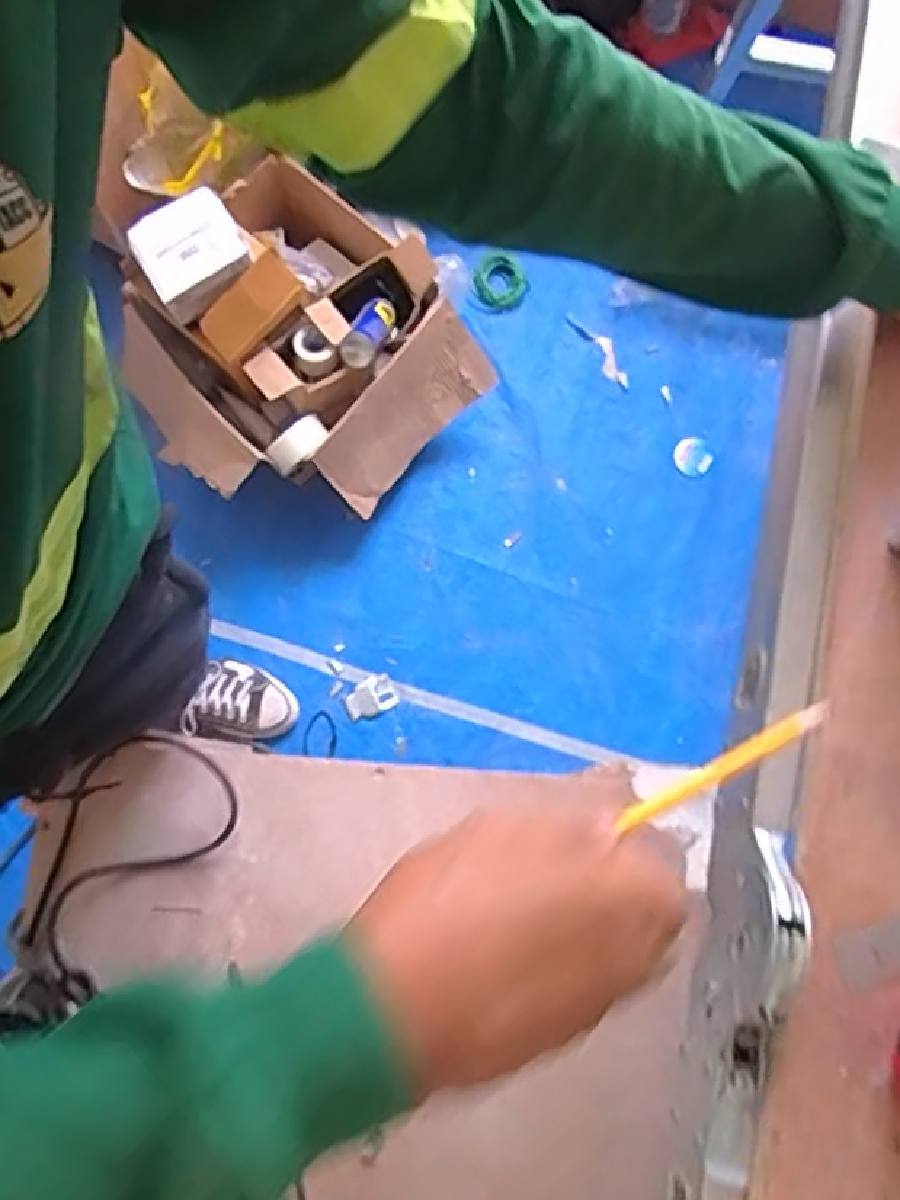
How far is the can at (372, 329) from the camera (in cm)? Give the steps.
Edge pixels: (393, 304), (343, 364)
True span ≈ 11.8 cm
Apparent span = √((393 - 343)² + (364 - 304)²) = 78 px
Focal length ≈ 900 px
Depth = focal length · true span / apparent span = 900 · 11.8 / 78 = 136.2 cm
